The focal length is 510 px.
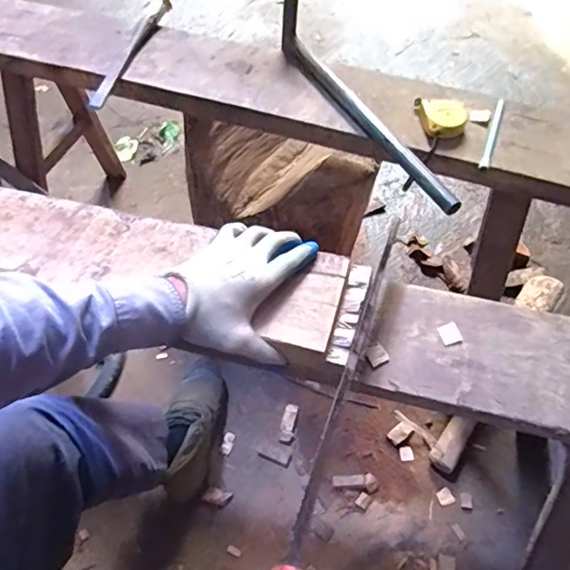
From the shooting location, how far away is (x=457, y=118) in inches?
27.39

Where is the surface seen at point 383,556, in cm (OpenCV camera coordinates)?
(16.6, 45.6, 82.6)

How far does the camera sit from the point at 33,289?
0.370m

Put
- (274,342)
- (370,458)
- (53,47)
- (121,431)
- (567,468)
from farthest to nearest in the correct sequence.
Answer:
(370,458) → (53,47) → (121,431) → (567,468) → (274,342)

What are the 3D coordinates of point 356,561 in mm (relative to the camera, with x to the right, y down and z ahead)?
(120, 463, 823)

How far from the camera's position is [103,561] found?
2.705ft

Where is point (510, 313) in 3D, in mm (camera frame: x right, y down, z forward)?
(240, 32, 546)

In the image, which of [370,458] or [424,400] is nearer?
[424,400]

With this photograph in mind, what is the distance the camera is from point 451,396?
487mm

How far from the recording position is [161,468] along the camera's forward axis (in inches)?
29.09

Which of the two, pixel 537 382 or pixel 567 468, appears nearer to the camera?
pixel 537 382

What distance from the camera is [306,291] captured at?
52.0 centimetres

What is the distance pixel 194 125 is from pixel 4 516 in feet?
2.148

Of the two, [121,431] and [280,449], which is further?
[280,449]

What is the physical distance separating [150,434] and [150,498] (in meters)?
0.221

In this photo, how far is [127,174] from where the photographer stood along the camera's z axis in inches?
52.84

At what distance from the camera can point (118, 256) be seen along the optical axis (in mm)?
547

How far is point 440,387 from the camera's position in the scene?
49.3cm

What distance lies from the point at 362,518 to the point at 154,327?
2.016 feet

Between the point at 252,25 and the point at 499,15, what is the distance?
31.42 inches

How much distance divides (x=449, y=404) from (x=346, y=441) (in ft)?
1.585

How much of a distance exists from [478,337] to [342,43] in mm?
1430

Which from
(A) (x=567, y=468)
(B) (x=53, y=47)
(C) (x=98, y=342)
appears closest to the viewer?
(C) (x=98, y=342)
